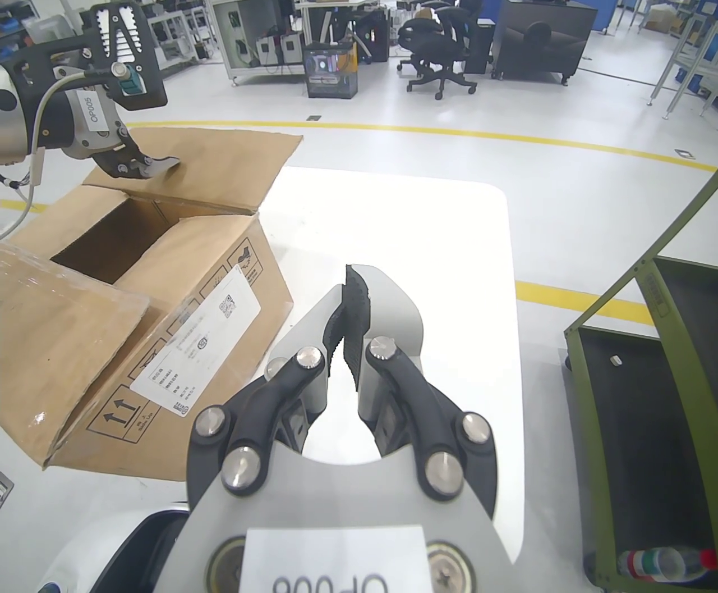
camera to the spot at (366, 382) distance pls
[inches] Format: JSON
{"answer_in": 3.5}

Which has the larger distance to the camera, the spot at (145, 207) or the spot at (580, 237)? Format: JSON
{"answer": "spot at (580, 237)"}

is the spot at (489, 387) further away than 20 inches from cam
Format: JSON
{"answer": false}

